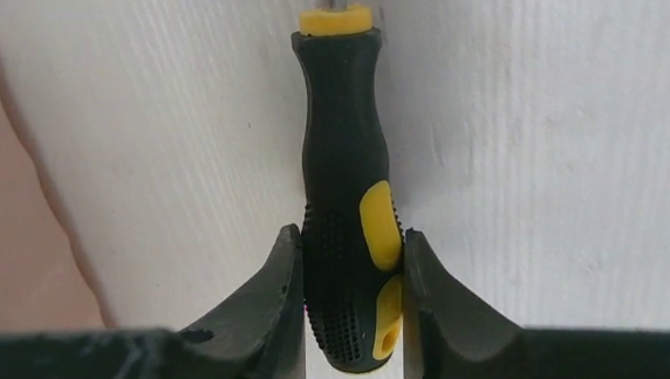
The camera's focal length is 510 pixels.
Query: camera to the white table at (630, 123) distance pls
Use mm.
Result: 139
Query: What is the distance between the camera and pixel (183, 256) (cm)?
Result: 18.8
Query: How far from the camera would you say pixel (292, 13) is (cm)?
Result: 13.4
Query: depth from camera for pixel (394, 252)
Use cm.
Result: 13.2
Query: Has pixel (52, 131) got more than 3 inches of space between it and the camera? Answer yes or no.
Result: yes
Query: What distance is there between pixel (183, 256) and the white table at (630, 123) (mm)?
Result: 154
